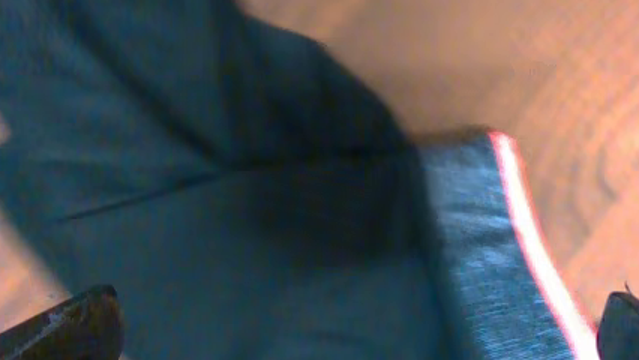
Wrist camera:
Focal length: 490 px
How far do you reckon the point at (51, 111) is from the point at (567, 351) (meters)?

The distance is about 0.301 m.

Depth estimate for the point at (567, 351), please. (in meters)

Looks like 0.192 m.

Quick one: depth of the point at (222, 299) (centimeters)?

Its depth is about 24.6 cm.

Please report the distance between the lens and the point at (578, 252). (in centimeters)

The depth is 22.4 cm.

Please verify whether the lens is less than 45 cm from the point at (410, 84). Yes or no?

Yes.

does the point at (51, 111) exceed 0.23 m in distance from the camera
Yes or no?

Yes.

